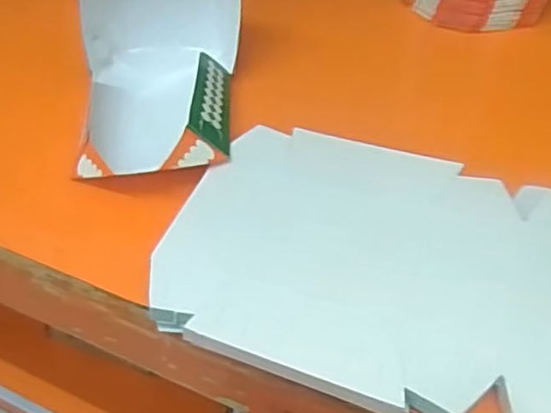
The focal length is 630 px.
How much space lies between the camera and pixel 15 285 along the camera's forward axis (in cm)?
37.9

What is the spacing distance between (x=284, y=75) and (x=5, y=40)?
1.065 feet

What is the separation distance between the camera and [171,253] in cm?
34.3

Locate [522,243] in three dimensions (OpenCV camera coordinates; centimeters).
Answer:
(13.2, 2.2, 38.1)

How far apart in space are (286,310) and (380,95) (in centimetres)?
28.0

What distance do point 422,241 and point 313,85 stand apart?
0.224 metres

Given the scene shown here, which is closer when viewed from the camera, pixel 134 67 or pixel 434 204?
pixel 434 204

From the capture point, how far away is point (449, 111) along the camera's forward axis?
0.550m

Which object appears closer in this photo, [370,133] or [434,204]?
[434,204]

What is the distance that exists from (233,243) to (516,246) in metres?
0.156

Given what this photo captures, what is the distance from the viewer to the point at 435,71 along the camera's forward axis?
0.562 metres

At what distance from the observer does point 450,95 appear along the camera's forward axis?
1.815 ft

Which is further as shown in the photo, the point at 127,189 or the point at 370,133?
the point at 370,133

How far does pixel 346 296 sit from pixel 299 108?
0.244 meters

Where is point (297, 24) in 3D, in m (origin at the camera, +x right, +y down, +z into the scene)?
(0.015, -0.163, 0.595)

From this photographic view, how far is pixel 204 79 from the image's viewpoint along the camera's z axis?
0.440m

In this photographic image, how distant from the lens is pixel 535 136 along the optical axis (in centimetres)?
53.3

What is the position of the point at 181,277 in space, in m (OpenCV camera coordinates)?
(-0.052, 0.039, 0.333)

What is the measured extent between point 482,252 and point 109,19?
1.067 ft

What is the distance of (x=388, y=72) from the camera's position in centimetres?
56.7

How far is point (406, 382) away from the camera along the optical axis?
0.304 meters
